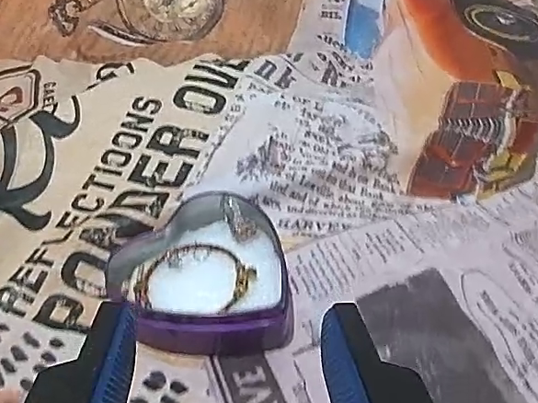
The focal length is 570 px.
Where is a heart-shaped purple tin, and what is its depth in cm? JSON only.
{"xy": [216, 225], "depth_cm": 35.0}
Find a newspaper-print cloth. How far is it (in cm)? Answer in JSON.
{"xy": [405, 118], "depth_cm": 47.7}
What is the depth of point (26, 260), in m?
0.35
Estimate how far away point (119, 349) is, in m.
0.10
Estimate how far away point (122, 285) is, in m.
0.30
